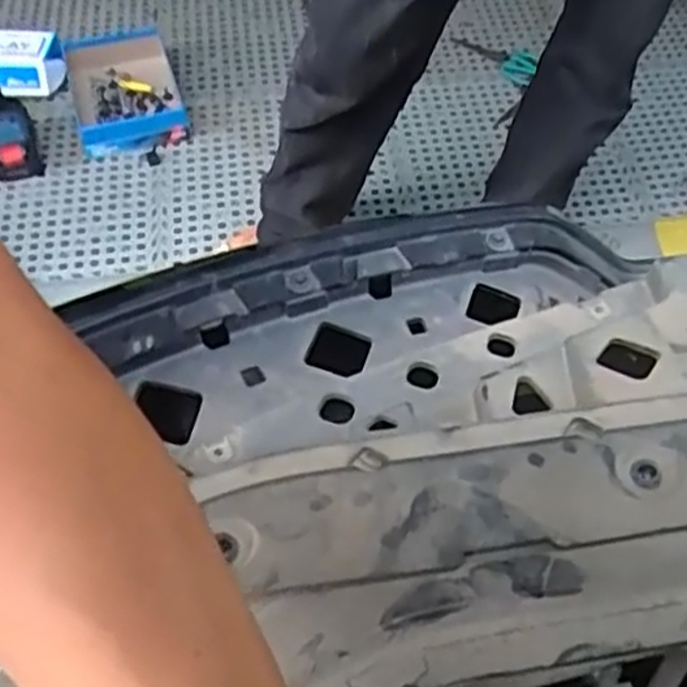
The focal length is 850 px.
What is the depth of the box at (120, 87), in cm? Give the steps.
Edges: (125, 30), (153, 164)
Real size ≈ 24.7 cm
Size in the image = √((153 − 125)² + (164 − 30)²) = 137 px
Distance = focal length × real size / size in the image = 850 × 24.7 / 137 = 153.2 cm
